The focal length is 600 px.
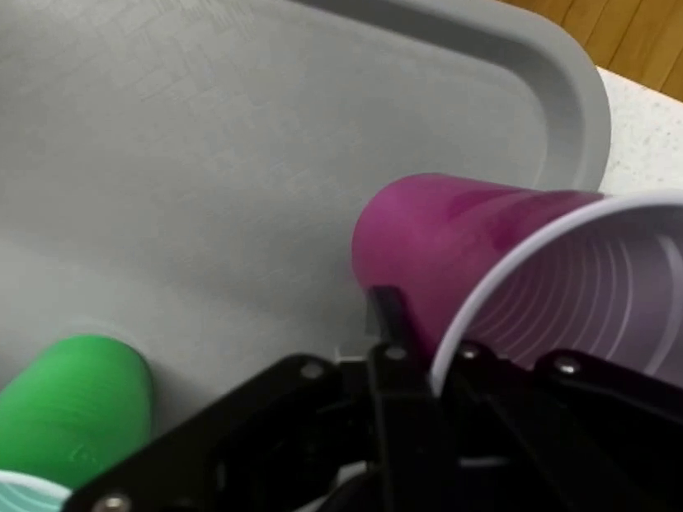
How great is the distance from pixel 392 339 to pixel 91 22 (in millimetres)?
185

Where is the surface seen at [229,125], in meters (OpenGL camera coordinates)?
(-0.048, 0.055, -0.252)

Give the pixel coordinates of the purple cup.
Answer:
(439, 231)

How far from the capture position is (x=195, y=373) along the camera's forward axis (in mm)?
284

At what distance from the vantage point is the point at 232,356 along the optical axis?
0.932 feet

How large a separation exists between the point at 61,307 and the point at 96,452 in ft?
0.331

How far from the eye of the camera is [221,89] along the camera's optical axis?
24.7 cm

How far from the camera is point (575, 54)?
0.250 metres

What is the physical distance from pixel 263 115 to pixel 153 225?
0.068m

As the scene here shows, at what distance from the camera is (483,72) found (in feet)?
0.858

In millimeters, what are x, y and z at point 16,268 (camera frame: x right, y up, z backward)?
(-144, -5, -256)

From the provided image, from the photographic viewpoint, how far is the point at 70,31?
232 mm

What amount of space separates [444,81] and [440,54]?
0.42 inches

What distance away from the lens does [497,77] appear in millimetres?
263

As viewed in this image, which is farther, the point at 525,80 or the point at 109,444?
the point at 525,80

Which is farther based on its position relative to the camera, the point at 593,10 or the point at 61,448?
the point at 593,10

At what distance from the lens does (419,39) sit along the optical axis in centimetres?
25.3
